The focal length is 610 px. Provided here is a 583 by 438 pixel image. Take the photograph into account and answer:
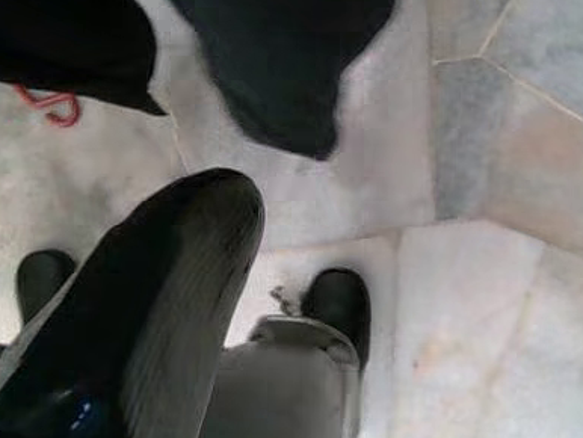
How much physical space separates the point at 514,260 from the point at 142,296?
595mm

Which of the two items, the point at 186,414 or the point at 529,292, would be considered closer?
the point at 186,414

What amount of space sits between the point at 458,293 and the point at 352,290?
110 millimetres

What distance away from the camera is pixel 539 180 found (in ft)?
1.966

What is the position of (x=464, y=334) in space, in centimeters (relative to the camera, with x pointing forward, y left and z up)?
(61.8, -17.9, -12.0)

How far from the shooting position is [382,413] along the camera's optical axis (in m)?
0.634

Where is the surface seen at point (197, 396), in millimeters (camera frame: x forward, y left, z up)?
(78, 11, -22)

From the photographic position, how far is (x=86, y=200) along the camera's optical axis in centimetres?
65.9

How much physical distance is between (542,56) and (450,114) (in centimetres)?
11.1

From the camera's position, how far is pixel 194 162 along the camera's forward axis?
2.103 ft

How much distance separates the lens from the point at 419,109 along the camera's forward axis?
61.1 cm

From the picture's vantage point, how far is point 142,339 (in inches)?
2.48

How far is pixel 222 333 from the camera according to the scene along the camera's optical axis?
0.296 ft

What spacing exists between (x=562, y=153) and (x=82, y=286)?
0.611 meters

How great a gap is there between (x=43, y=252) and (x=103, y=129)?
14.2 centimetres

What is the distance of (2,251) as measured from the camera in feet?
2.215

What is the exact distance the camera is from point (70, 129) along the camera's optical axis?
25.73 inches

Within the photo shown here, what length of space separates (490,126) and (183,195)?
0.568 meters

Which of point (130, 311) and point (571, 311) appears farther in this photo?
point (571, 311)

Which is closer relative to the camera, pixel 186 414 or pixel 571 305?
pixel 186 414

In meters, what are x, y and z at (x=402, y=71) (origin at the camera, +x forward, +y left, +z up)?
(0.611, -0.114, 0.151)
